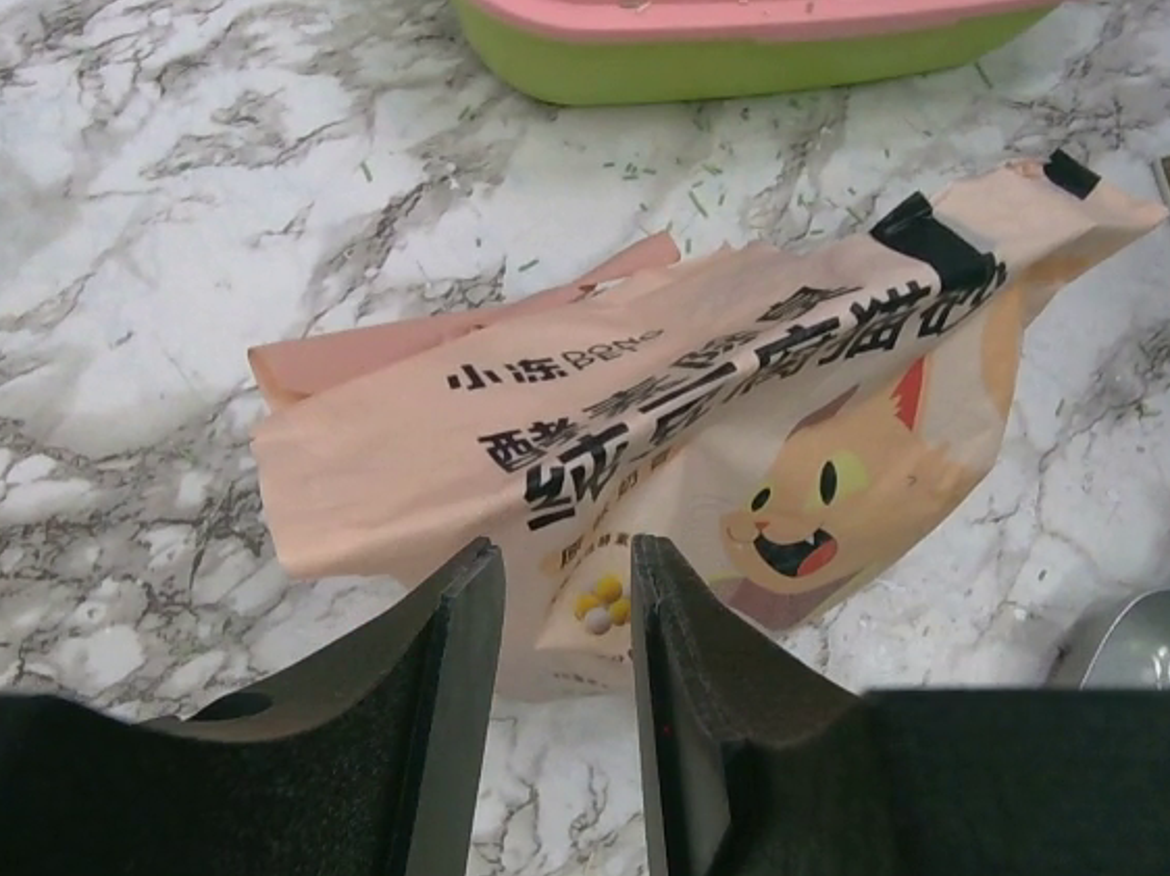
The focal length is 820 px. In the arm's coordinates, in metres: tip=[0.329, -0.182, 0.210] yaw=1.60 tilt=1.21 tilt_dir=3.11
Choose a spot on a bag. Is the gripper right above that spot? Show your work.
Bag: at (767, 408)
Going straight down, the gripper lands at: (540, 597)
Gap right in the image ≈ 0.062 m
Gap up in the image ≈ 0.053 m
Image right, in the arm's axes = (cos(yaw), sin(yaw)) = (cos(1.60), sin(1.60)) = (-0.029, 1.000)
Image up, in the arm's axes = (-sin(yaw), cos(yaw)) = (-1.000, -0.029)
Move = gap right × image right + gap up × image up = 0.062 × (-0.029, 1.000) + 0.053 × (-1.000, -0.029) = (-0.055, 0.060) m
New position = tip + move = (0.329, -0.182) + (-0.055, 0.060) = (0.274, -0.122) m
Length of the move = √((-0.055)² + 0.060²) = 0.081 m
Lined up (within 0.02 m)? 0.081 ≥ 0.02, so no
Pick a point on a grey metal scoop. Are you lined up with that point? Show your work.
Grey metal scoop: at (1164, 639)
Going straight down, the gripper lands at: (540, 597)
Gap right in the image ≈ 0.287 m
Gap up in the image ≈ 0.005 m, ignoring height (the point only appears below the landing spot because of the viewpoint)
Image right, in the arm's axes = (cos(yaw), sin(yaw)) = (cos(1.60), sin(1.60)) = (-0.029, 1.000)
Image up, in the arm's axes = (-sin(yaw), cos(yaw)) = (-1.000, -0.029)
Move = gap right × image right + gap up × image up = 0.287 × (-0.029, 1.000) + 0.005 × (-1.000, -0.029) = (-0.013, 0.287) m
New position = tip + move = (0.329, -0.182) + (-0.013, 0.287) = (0.316, 0.105) m
Length of the move = √((-0.013)² + 0.287²) = 0.287 m
Lined up (within 0.02 m)? 0.287 ≥ 0.02, so no
